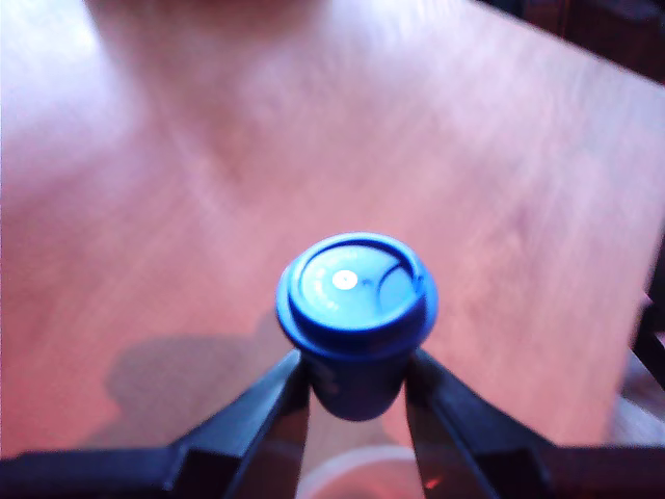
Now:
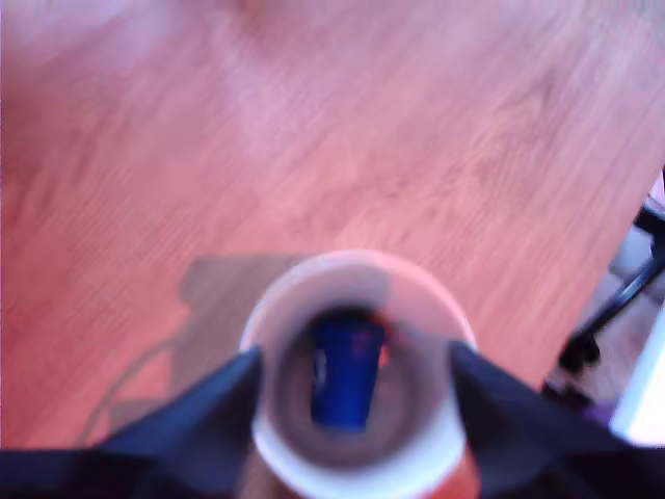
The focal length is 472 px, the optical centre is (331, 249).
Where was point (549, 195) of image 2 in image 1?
[544, 335]
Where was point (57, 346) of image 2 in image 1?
out of view
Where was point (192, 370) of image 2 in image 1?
out of view
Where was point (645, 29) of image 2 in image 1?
[600, 166]
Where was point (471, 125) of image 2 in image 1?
[456, 263]
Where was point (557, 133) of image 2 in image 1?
[540, 269]
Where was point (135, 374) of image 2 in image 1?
out of view
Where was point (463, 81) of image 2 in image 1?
[443, 219]
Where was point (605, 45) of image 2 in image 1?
[566, 182]
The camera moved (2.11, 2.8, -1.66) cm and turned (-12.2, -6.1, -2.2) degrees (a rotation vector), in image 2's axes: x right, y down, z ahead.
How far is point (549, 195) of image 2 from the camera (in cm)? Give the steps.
In image 1: (544, 335)
Lens distortion: small
With the camera's turn undone = (544, 335) rotated by (12.2, 6.1, 2.2) degrees = (602, 245)
Shift in x = 602 − 549 = 53 px
Pixels from centre = 602 − 331 = 271 px
Depth = (focal length × move right − pixels from centre × move ahead) / shift = (472 × 2.11 − 271 × (-1.66)) / 53 = (995.92 − (-449.86)) / 53 = 1445.78 / 53 = 27.3 cm
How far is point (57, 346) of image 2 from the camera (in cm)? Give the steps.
In image 1: out of view, so can't triangulate
Estimated depth ≈ 22.6 cm
